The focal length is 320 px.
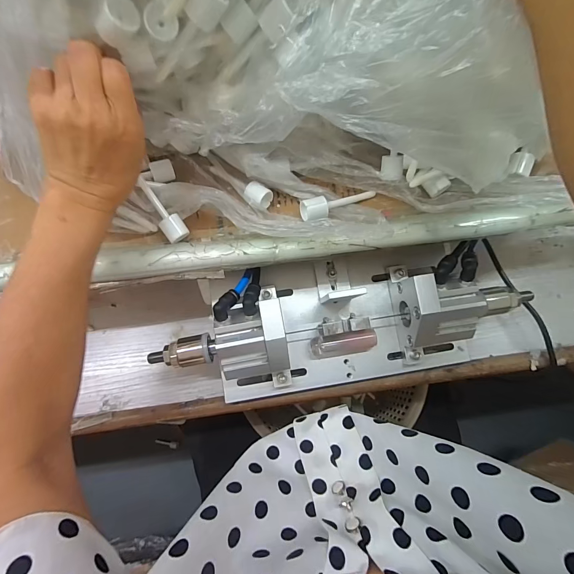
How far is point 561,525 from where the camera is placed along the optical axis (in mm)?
150

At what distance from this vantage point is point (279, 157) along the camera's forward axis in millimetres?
314

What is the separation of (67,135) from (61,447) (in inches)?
8.45

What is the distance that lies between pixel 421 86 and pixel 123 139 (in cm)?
21.3

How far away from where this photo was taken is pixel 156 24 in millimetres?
203

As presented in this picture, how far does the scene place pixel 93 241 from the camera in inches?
9.59

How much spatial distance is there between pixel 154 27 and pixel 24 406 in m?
0.26

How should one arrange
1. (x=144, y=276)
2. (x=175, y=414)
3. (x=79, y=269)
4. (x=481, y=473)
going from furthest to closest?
(x=175, y=414) > (x=144, y=276) > (x=79, y=269) > (x=481, y=473)

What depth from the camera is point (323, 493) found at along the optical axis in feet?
0.82

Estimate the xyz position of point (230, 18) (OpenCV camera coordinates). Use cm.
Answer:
(-3.8, -17.8, 21.4)

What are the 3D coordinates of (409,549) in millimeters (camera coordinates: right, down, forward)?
(73, 157, 196)

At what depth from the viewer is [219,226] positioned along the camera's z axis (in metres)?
0.32

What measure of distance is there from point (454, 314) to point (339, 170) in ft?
0.59

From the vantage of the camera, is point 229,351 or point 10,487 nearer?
point 10,487

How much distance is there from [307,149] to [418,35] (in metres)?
0.15

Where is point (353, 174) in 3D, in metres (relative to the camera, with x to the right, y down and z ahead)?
(0.064, -0.108, 0.314)

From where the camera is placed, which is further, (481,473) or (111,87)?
(111,87)

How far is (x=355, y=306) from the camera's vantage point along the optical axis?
370 mm

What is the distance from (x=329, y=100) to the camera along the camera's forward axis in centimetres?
18.1

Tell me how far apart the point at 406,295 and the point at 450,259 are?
5.3 cm

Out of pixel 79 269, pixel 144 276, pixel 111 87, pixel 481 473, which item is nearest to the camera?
pixel 481 473

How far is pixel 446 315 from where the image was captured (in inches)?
12.50
